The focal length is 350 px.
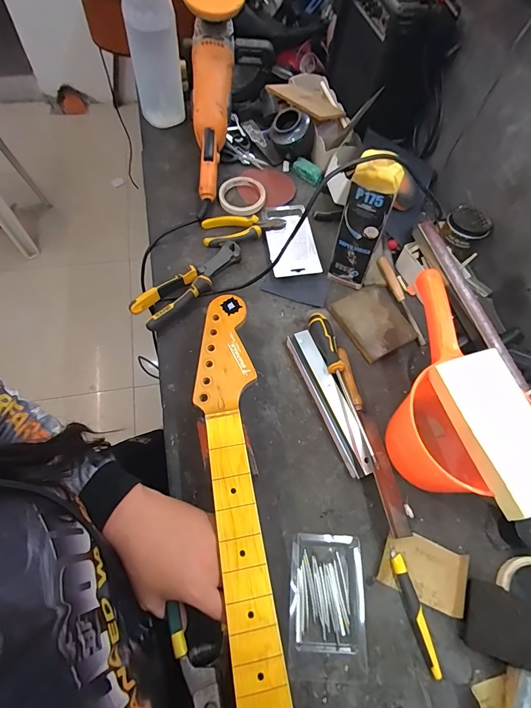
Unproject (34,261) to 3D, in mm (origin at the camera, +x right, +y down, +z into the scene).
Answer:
(-1020, -406, 1556)

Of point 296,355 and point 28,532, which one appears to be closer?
point 28,532

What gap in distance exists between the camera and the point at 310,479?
1.589ft

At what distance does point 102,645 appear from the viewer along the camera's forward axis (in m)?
0.28

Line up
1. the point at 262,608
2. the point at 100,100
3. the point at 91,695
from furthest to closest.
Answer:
the point at 100,100
the point at 262,608
the point at 91,695

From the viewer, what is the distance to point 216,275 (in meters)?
0.62

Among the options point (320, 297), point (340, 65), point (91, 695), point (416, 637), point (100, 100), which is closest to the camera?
point (91, 695)

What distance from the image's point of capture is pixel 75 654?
24.2 cm

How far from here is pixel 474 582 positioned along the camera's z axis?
43.0 centimetres

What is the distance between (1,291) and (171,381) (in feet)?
4.65

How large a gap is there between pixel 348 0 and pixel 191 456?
90.8 centimetres

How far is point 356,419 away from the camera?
0.50 meters

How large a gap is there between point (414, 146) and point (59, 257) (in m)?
1.45

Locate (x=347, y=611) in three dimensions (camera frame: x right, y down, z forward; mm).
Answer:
(96, 302, 414)

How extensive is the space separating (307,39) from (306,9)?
0.18 metres

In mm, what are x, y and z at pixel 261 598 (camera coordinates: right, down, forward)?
(-4, 247, 357)

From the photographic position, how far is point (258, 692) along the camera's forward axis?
326 millimetres

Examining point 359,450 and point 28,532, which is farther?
point 359,450

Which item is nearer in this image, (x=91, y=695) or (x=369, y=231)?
(x=91, y=695)

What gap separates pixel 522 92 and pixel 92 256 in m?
1.52

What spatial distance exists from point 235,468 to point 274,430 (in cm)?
11.3

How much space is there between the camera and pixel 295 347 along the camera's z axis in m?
0.56

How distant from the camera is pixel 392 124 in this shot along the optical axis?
29.39 inches
